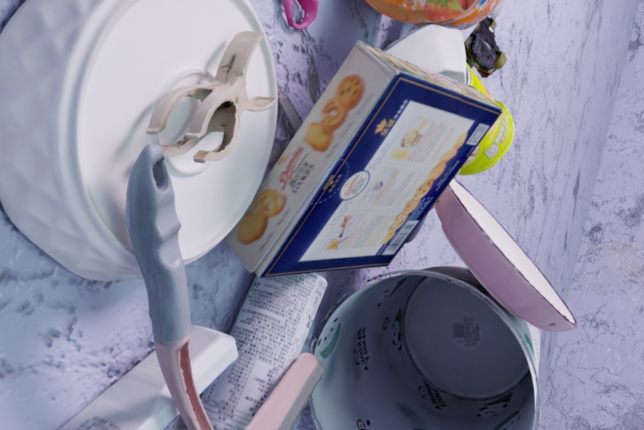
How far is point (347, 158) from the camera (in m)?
0.504
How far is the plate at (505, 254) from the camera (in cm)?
65.5
